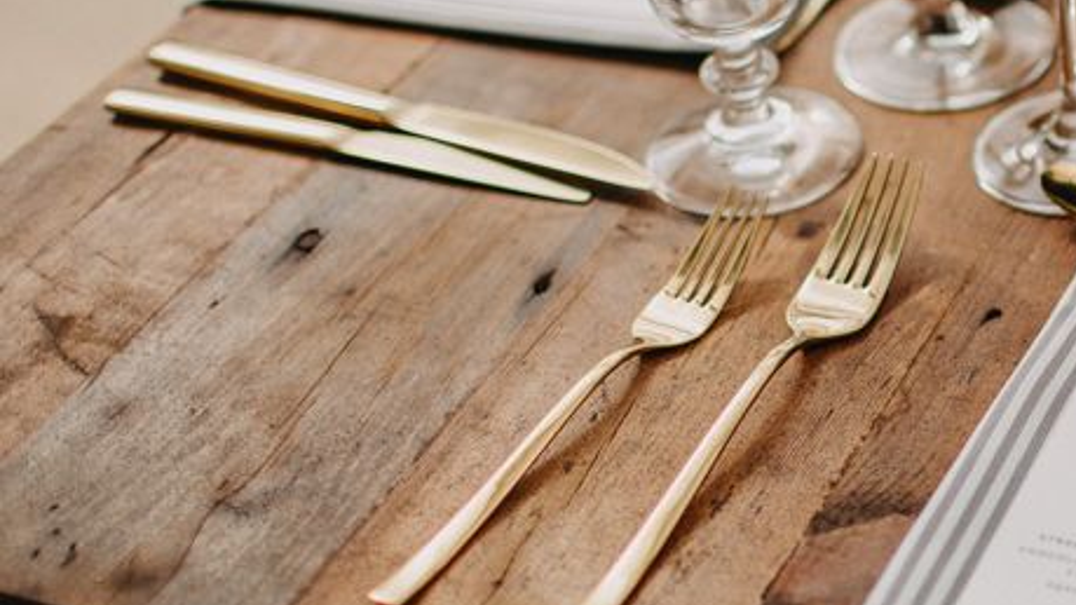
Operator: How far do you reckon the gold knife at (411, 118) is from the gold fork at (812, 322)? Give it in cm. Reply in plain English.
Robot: roughly 17.7 cm
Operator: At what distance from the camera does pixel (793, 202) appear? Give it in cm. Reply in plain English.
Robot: Depth: 82.9 cm.
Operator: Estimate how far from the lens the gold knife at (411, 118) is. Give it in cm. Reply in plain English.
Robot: Depth: 87.6 cm.
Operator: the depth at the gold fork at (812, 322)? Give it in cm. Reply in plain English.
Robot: Around 77.4 cm.
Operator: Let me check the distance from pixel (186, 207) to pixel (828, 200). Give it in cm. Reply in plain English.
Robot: They're about 20.2 cm apart.
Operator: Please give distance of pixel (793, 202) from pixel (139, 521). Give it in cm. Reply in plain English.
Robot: 21.4 cm
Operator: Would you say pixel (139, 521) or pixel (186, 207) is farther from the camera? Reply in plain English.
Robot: That would be pixel (186, 207).
